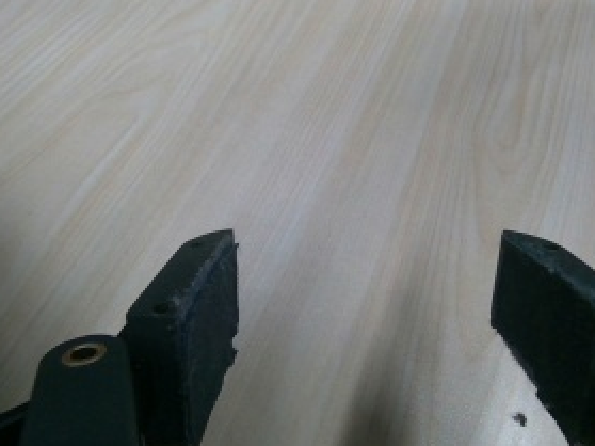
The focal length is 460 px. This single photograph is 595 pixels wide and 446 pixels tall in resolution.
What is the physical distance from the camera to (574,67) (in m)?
0.219

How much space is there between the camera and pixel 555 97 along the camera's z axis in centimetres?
20.8

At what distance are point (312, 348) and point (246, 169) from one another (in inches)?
3.24

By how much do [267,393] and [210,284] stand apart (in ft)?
0.236

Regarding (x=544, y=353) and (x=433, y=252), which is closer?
(x=544, y=353)

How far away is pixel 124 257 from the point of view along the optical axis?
0.175 metres

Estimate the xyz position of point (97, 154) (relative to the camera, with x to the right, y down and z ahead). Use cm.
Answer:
(-8.6, -2.9, 20.6)

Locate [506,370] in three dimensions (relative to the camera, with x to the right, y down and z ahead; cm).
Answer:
(6.6, 4.7, 14.1)

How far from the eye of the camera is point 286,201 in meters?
0.184

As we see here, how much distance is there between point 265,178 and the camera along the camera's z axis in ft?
0.631

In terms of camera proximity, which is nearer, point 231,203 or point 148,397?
point 148,397

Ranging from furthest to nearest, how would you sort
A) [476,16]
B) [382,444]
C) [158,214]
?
1. [476,16]
2. [158,214]
3. [382,444]

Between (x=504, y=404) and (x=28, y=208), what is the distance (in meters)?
0.189

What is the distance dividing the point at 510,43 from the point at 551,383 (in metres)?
0.204

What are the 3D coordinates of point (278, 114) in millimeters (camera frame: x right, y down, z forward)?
(-8, -49, 213)

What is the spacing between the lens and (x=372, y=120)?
20.7 cm

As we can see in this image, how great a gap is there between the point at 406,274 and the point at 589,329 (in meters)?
0.093

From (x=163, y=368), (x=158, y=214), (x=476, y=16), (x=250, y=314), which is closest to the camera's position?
(x=163, y=368)

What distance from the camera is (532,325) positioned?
86 mm

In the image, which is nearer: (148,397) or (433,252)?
(148,397)

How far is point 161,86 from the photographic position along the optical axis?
229mm

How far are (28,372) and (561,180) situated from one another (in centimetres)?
20.6

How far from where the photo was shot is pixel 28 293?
16.9 centimetres
